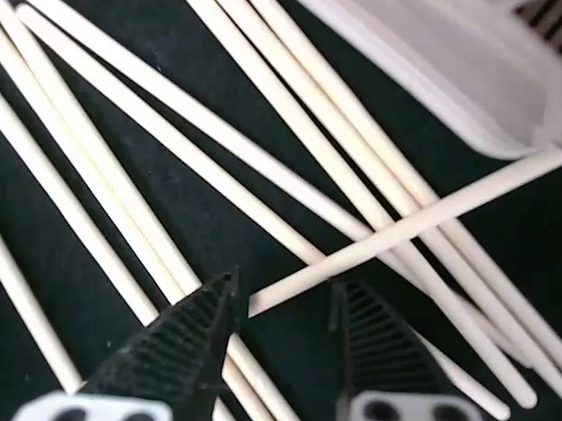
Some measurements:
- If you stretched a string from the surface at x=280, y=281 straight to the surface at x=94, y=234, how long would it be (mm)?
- 59 millimeters.
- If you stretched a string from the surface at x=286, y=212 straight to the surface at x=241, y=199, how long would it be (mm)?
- 14 millimeters.
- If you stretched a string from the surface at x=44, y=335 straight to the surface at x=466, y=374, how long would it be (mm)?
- 141 millimeters.
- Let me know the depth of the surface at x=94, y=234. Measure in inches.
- 5.1 inches.
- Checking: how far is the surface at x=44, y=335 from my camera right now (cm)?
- 14.1 centimeters.
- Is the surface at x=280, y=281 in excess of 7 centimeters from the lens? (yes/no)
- Yes.
